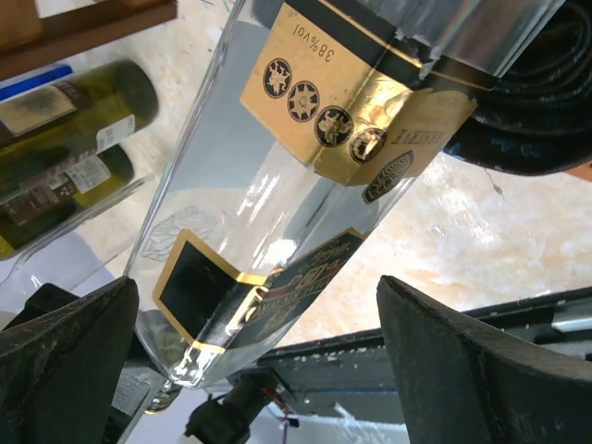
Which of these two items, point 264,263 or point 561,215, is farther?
point 561,215

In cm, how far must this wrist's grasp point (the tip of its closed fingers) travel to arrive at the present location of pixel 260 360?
54.1

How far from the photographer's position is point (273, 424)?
749 millimetres

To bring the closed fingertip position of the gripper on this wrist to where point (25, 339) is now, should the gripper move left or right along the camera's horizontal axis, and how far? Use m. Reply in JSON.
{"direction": "left", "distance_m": 0.042}

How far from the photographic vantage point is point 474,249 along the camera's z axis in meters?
0.299

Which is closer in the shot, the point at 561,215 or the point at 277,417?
the point at 561,215

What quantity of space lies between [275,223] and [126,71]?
0.345m

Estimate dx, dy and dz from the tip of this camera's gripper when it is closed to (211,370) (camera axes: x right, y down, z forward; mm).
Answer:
(-19, 37, 7)

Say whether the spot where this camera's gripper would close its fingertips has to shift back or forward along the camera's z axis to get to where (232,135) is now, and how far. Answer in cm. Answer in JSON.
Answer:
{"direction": "back", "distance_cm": 2.2}

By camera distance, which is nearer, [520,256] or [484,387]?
[484,387]

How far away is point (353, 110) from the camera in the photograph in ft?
0.352

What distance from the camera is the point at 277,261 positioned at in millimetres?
132

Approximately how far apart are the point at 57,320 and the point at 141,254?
6.7 cm

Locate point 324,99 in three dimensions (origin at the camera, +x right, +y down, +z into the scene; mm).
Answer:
(7, -33, 109)

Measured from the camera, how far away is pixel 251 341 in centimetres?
15.6

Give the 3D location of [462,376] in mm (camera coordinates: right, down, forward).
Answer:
(35, 33, 87)

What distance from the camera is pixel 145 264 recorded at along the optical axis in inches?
6.13

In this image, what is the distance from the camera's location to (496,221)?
0.277 m

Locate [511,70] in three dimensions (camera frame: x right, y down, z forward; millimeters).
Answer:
(97, -68, 186)

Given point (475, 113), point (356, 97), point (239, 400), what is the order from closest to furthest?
point (356, 97) → point (475, 113) → point (239, 400)

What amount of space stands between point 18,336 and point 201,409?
2.073 ft

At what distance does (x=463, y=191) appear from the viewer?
0.278m

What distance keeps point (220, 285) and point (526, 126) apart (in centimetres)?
14.9

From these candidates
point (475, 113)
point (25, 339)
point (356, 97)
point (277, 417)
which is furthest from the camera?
point (277, 417)

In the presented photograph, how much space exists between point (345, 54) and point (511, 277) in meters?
0.252

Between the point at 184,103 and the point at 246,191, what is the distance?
0.305 m

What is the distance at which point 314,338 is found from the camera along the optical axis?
1.677ft
